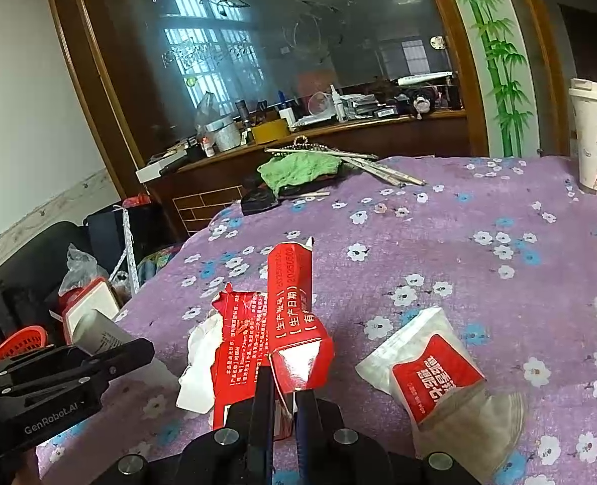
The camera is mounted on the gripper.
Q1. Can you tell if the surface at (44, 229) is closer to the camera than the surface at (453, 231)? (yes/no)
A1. No

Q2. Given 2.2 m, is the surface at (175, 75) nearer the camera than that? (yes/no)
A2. Yes

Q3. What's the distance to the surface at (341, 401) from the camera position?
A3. Measured from the camera, the surface at (341, 401) is 0.177 m away.

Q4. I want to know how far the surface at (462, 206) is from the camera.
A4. The camera sees the surface at (462, 206) at a depth of 0.376 m.

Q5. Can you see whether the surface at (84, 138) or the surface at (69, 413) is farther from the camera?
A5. Of the two, the surface at (84, 138) and the surface at (69, 413), the farther is the surface at (84, 138).

